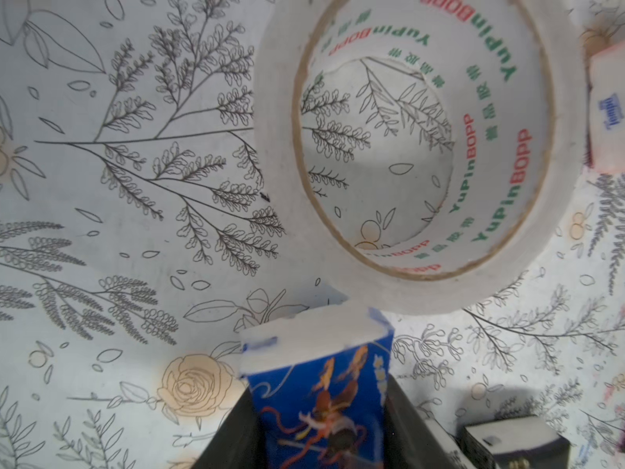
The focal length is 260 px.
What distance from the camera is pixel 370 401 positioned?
0.074 meters

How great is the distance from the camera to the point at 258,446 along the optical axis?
7.0cm

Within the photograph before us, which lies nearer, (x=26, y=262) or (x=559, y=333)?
(x=26, y=262)

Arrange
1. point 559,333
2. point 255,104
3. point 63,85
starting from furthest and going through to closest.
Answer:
point 559,333 → point 63,85 → point 255,104

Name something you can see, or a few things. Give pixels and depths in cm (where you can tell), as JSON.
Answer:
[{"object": "clear tape roll", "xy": [418, 155]}, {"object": "dark blue pocket tissue packet", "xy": [316, 366], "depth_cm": 7.0}]

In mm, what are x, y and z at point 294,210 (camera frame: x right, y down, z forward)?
(-4, -6, 66)

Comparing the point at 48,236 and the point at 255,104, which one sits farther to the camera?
the point at 48,236

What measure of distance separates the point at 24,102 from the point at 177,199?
0.183 feet

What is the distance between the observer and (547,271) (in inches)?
5.32

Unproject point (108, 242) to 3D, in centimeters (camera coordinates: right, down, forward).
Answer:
(-7.6, 0.3, 10.1)

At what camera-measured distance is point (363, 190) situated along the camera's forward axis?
0.115m

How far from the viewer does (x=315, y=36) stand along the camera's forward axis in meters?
0.063

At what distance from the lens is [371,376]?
0.073 meters

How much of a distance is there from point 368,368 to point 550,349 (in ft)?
0.441

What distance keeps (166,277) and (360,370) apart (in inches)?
3.15

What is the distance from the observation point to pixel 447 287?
75 millimetres

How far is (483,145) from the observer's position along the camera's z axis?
10.3 centimetres

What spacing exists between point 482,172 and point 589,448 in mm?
180
